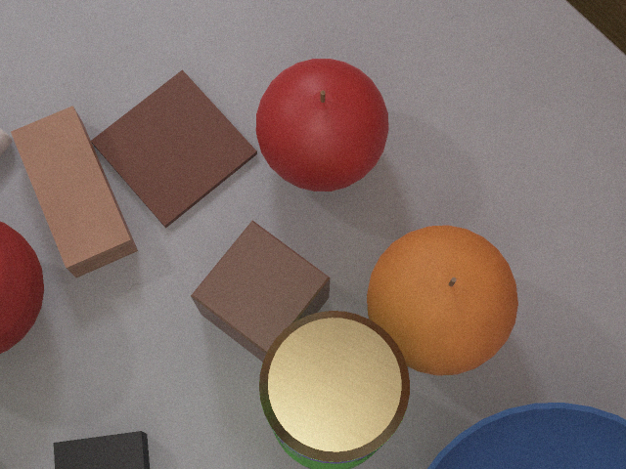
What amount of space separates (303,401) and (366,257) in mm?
159

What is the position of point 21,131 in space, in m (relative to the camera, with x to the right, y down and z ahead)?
(-0.168, -0.059, 0.556)

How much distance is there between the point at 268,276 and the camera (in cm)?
50.4

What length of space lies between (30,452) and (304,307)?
17.4 cm

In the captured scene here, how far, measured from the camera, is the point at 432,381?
21.27 inches

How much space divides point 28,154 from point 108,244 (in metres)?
0.07

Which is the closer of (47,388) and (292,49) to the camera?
(47,388)

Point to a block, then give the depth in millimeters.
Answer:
(73, 191), 546 millimeters

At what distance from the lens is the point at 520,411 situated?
0.49 m

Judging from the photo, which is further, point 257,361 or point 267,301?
point 257,361

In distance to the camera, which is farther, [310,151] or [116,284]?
[116,284]

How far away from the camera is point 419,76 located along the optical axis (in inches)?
23.29

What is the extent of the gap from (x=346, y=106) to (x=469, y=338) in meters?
0.14

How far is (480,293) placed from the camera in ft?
1.58

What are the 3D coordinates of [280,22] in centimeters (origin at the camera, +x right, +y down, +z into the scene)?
(-2.0, -13.2, 60.2)

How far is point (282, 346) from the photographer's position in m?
0.42

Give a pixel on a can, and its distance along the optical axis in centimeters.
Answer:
(334, 389), 41.8 centimeters

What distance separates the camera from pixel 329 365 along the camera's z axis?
42.1 centimetres

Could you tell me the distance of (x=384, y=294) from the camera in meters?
0.49
